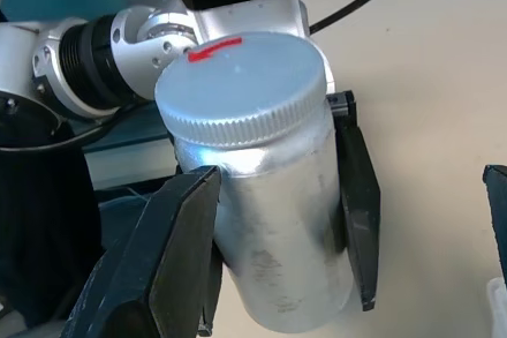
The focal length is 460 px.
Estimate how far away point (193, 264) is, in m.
0.10
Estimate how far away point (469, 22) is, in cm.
54.9
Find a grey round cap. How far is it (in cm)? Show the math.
Location: (243, 89)
Edge pixels: (156, 104), (323, 76)
Apparent size = sqrt((323 - 156)^2 + (104 - 76)^2) = 169 px
Actual size: about 5.0 cm
Distance = focal length * actual size / apparent size = 460 * 5.0 / 169 = 13.6 cm
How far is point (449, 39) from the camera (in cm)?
52.1
